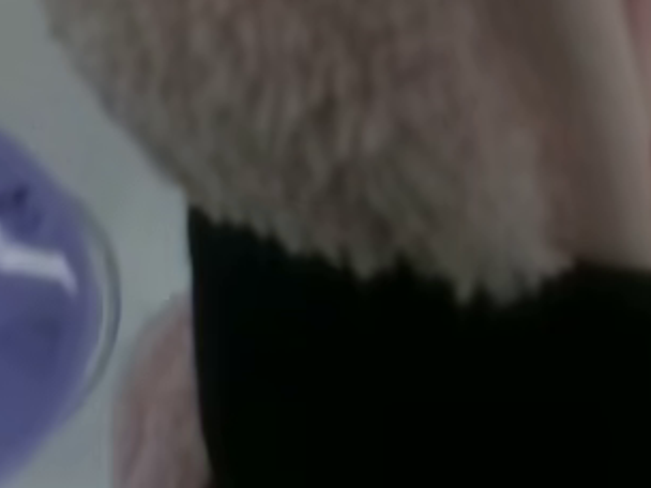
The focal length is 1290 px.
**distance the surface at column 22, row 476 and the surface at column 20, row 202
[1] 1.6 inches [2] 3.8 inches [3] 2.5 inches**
3

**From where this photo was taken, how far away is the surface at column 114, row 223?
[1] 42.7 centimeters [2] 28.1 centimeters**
2

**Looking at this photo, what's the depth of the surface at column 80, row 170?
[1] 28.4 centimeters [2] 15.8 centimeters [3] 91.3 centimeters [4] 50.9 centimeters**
1

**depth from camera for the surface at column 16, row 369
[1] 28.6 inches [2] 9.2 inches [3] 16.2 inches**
2

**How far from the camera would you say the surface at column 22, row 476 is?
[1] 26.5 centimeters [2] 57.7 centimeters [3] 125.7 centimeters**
1

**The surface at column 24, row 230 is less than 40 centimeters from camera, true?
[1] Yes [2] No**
1

